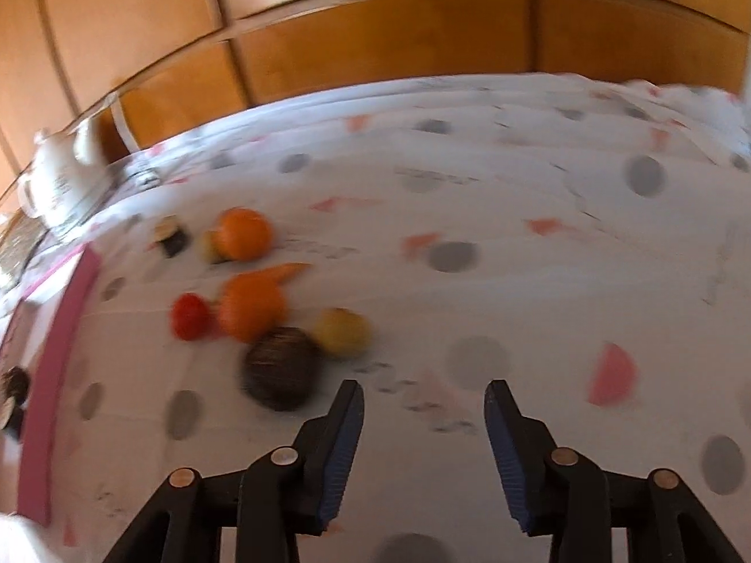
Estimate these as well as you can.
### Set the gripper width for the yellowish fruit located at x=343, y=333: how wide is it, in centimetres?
2.8

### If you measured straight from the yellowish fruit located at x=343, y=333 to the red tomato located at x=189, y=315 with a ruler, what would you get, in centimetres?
10.5

